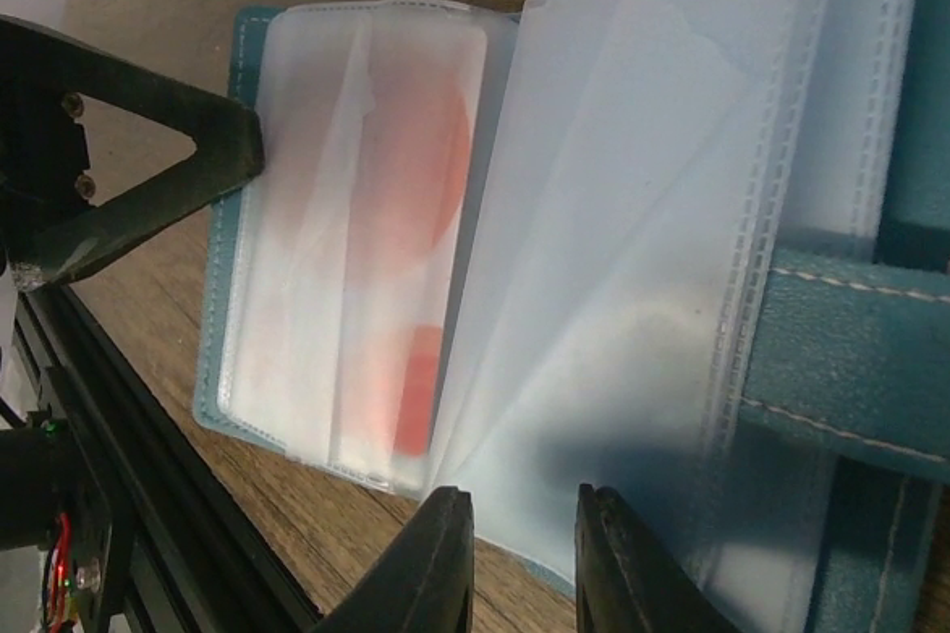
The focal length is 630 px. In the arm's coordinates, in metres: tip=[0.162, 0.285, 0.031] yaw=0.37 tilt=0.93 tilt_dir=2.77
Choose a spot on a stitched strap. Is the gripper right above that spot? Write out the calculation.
Stitched strap: pixel (874, 365)
Where the gripper would land: (552, 521)
Offset right in the image ≈ 0.049 m
Offset up in the image ≈ 0.023 m
Image right, in the arm's axes = (cos(yaw), sin(yaw)) = (cos(0.37), sin(0.37)) = (0.932, 0.362)
Image up, in the arm's axes = (-sin(yaw), cos(yaw)) = (-0.362, 0.932)
Move = offset right × image right + offset up × image up = 0.049 × (0.932, 0.362) + 0.023 × (-0.362, 0.932) = (0.037, 0.039) m
Goal = tip + move = (0.162, 0.285) + (0.037, 0.039) = (0.199, 0.324) m
Length of the move = √(0.037² + 0.039²) = 0.054 m
Lined up (within 0.02 m)? 0.054 ≥ 0.02, so no
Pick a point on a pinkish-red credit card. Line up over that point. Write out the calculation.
Pinkish-red credit card: pixel (413, 178)
Where the gripper would land: (552, 521)
Offset right in the image ≈ -0.030 m
Offset up in the image ≈ 0.061 m
Image right, in the arm's axes = (cos(yaw), sin(yaw)) = (cos(0.37), sin(0.37)) = (0.932, 0.362)
Image up, in the arm's axes = (-sin(yaw), cos(yaw)) = (-0.362, 0.932)
Move = offset right × image right + offset up × image up = -0.030 × (0.932, 0.362) + 0.061 × (-0.362, 0.932) = (-0.050, 0.046) m
Goal = tip + move = (0.162, 0.285) + (-0.050, 0.046) = (0.112, 0.331) m
Length of the move = √((-0.050)² + 0.046²) = 0.068 m
Lined up already (within 0.02 m)? 0.068 ≥ 0.02, so no
